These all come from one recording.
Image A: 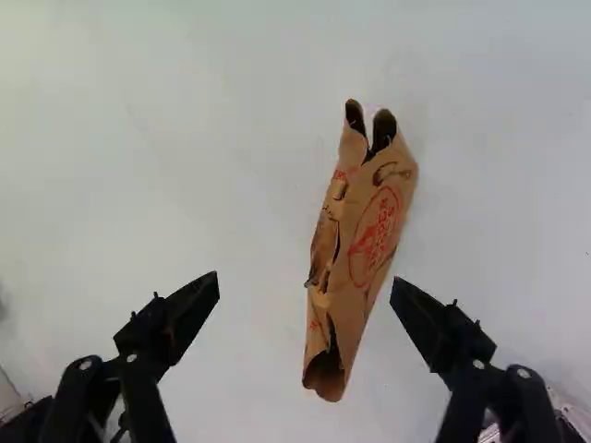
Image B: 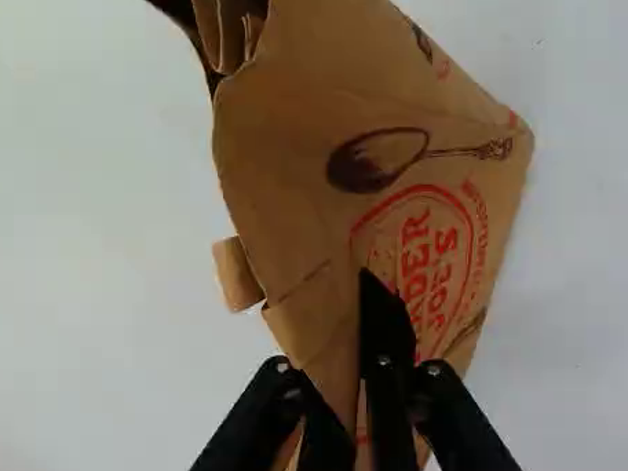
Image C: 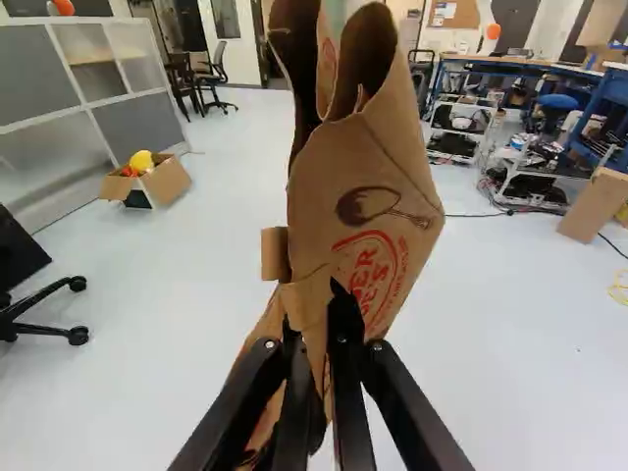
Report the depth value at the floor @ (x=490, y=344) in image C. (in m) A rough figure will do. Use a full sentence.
The estimated depth of the floor @ (x=490, y=344) in image C from the camera is 1.02m.

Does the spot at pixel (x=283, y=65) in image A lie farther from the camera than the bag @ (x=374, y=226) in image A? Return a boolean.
true

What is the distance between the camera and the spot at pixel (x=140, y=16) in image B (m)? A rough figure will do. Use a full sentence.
Relative to the camera, the spot at pixel (x=140, y=16) in image B sits at a depth of 0.48m.

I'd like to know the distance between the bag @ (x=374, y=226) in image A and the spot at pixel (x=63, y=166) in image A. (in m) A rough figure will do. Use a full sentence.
The bag @ (x=374, y=226) in image A and the spot at pixel (x=63, y=166) in image A are 1.17m apart.

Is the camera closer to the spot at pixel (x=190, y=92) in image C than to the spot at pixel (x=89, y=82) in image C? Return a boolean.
false

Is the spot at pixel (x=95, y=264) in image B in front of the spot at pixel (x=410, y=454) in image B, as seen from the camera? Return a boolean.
false

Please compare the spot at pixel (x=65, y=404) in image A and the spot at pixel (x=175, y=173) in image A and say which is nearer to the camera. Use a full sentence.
Weighing the spot at pixel (x=65, y=404) in image A against the spot at pixel (x=175, y=173) in image A for camera distance, the nearer is the spot at pixel (x=65, y=404) in image A.

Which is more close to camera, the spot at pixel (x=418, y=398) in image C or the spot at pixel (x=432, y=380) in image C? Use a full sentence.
Checking the spot at pixel (x=418, y=398) in image C against the spot at pixel (x=432, y=380) in image C, the one with less depth is the spot at pixel (x=418, y=398) in image C.

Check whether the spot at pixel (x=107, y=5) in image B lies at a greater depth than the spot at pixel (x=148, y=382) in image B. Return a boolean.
false

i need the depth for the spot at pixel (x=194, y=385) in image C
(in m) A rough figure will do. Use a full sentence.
In camera coordinates, the spot at pixel (x=194, y=385) in image C has a depth of 0.90m.

